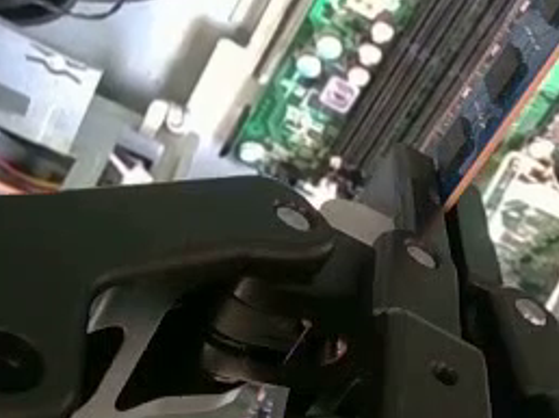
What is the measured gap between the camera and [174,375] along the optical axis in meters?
0.11

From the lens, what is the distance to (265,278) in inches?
4.23

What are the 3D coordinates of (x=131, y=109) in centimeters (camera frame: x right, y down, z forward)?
(-5.5, -3.8, 33.5)

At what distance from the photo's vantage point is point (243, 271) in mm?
105

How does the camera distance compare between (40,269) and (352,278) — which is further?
(352,278)

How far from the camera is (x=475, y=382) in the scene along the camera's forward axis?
0.09m

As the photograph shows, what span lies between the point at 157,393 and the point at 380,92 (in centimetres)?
21.4

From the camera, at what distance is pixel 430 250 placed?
12.4cm

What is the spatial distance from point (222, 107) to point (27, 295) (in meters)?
0.25

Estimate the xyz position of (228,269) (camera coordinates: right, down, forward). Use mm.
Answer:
(-6, 7, 102)

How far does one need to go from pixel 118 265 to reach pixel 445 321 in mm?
42

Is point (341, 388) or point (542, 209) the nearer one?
point (341, 388)

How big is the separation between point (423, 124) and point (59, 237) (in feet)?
0.77

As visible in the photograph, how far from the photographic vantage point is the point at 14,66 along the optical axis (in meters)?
0.27

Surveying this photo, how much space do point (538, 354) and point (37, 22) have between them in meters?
0.23

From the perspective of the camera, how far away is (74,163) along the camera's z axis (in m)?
0.28

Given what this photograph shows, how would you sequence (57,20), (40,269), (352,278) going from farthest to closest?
(57,20), (352,278), (40,269)

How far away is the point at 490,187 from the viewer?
0.32m

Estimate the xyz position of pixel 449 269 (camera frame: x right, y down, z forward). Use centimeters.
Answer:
(2.4, 0.9, 12.1)

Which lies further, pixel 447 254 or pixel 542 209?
pixel 542 209

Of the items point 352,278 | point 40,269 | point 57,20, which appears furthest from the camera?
point 57,20

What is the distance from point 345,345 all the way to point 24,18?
212mm

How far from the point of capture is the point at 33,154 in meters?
0.31
